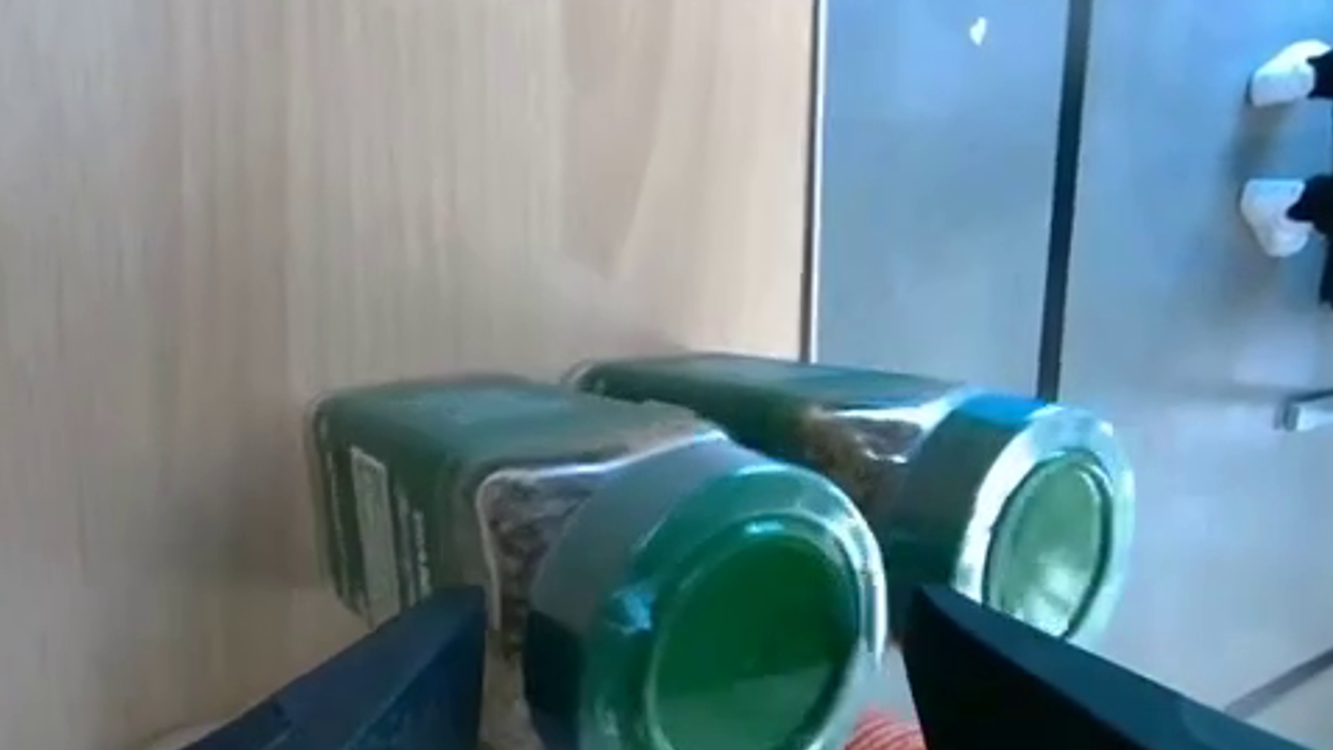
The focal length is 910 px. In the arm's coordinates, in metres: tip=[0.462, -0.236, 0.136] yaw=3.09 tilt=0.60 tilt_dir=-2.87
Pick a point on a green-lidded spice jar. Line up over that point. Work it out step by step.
Green-lidded spice jar: pixel (670, 556)
Spot straight below the gripper: (703, 620)
Gap right in the picture ~ -0.010 m
Gap up in the picture ~ 0.012 m
Picture right, in the arm's axes = (cos(yaw), sin(yaw)) = (cos(3.09), sin(3.09)) = (-0.999, 0.052)
Picture up, in the arm's axes = (-sin(yaw), cos(yaw)) = (-0.052, -0.999)
Move = gap right * picture right + gap up * picture up = -0.010 * (-0.999, 0.052) + 0.012 * (-0.052, -0.999) = (0.009, -0.013) m
Target = tip + move = (0.462, -0.236) + (0.009, -0.013) = (0.471, -0.249) m
Length of the move = sqrt(0.009**2 + (-0.013)**2) = 0.016 m
Lined up before the move (within 0.02 m)? 0.016 < 0.02, so yes
